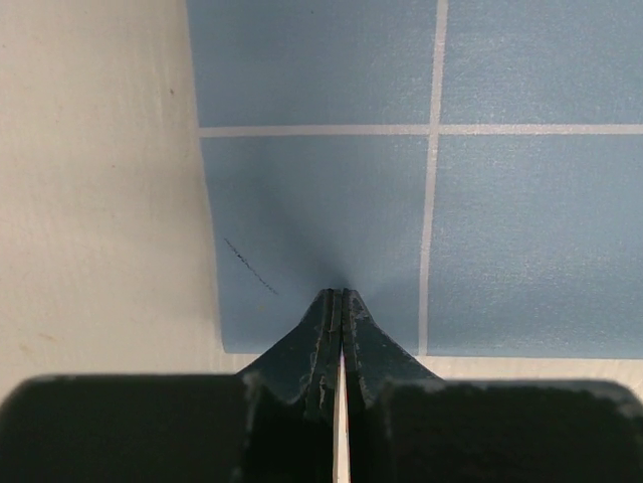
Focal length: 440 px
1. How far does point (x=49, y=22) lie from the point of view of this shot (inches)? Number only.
4.9
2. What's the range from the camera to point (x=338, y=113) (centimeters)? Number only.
13.0
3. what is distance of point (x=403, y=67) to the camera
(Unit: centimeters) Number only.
12.4
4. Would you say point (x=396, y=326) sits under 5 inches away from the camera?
No
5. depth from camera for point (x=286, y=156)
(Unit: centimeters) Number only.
13.5
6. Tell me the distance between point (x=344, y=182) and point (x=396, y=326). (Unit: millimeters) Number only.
57
